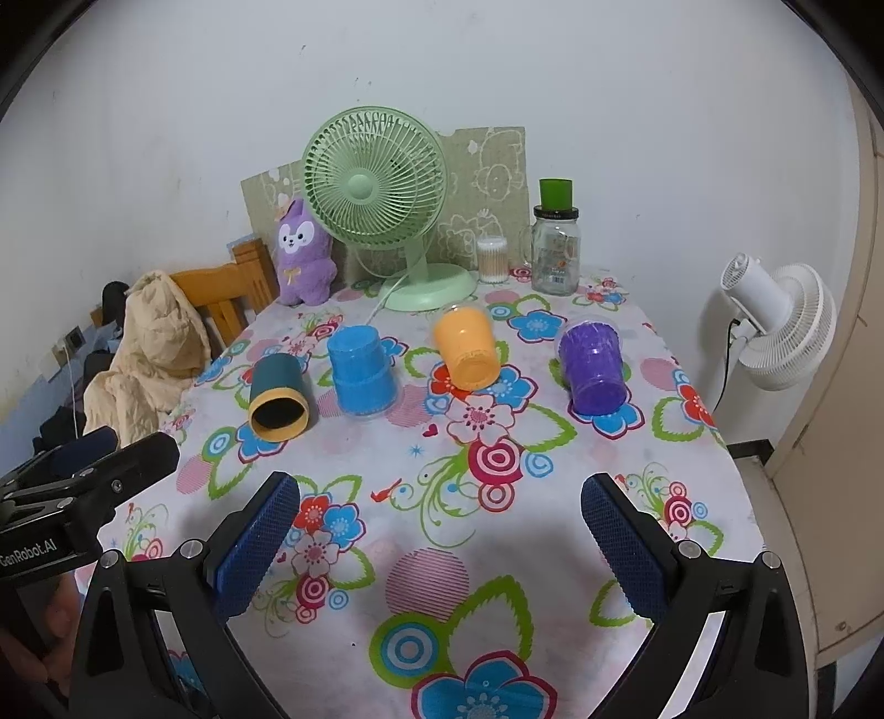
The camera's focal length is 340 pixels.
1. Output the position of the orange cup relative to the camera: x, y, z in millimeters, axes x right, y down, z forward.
(24, -47, 351)
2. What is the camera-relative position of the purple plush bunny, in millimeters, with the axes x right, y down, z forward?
(-253, -209, 587)
